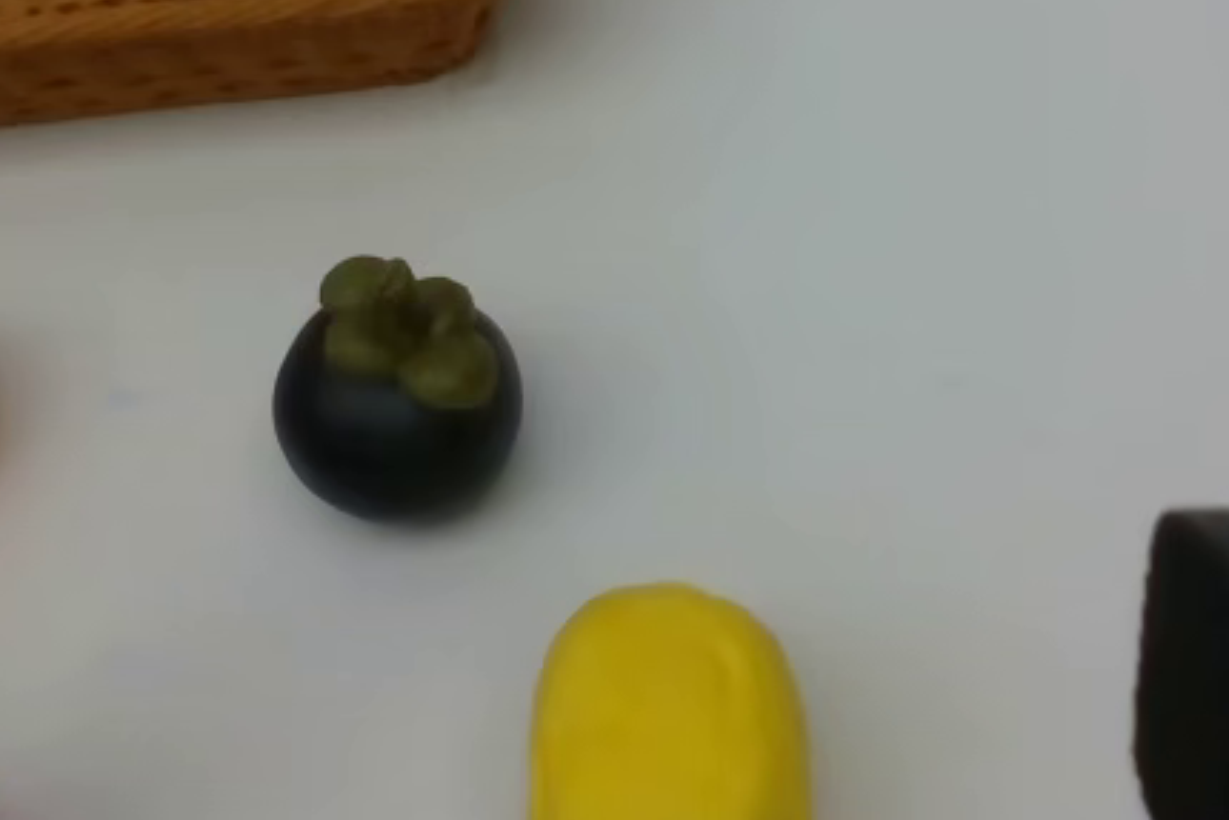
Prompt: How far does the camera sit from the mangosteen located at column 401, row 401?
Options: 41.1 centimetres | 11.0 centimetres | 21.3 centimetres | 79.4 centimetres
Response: 41.1 centimetres

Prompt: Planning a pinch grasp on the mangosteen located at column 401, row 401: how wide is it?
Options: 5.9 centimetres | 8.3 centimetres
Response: 5.9 centimetres

